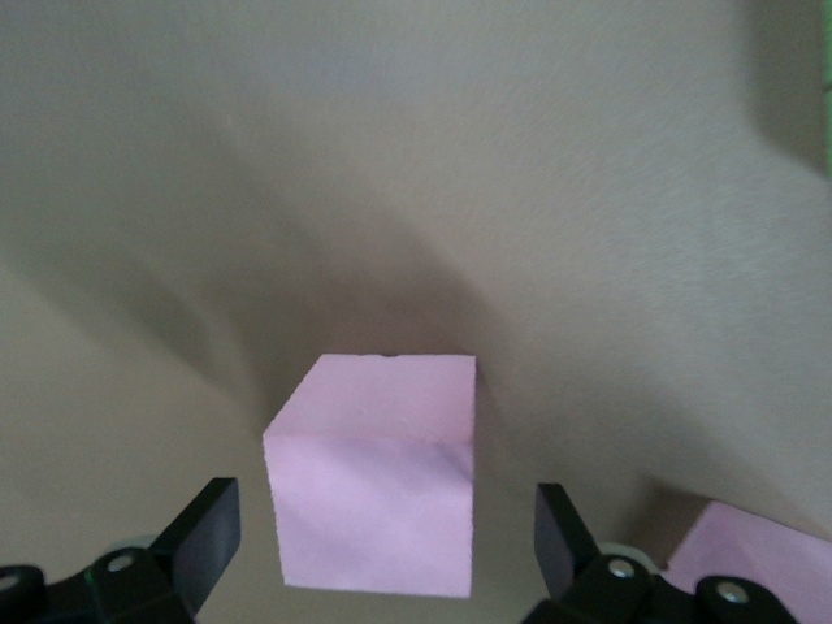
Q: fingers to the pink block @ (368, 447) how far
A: 3.3 centimetres
